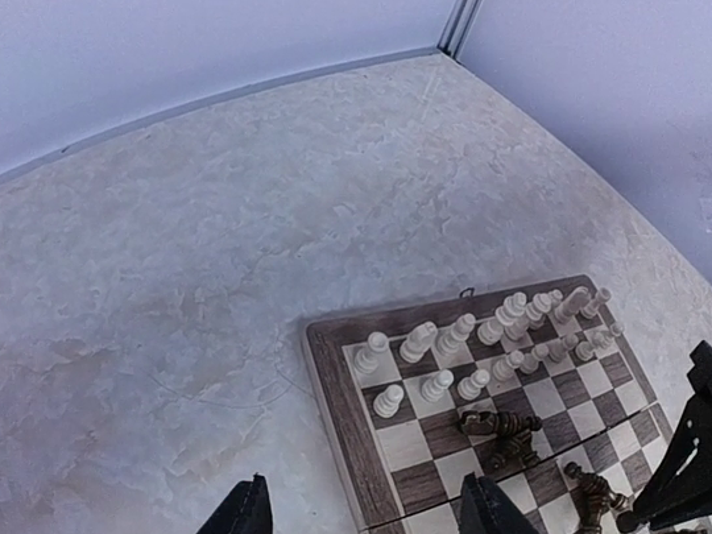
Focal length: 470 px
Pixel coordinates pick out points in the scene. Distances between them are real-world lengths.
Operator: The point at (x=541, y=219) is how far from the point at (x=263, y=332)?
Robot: roughly 33.9 centimetres
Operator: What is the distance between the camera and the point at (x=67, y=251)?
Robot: roughly 33.0 centimetres
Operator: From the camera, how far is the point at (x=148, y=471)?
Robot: roughly 25.4 centimetres
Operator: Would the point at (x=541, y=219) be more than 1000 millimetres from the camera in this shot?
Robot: nope
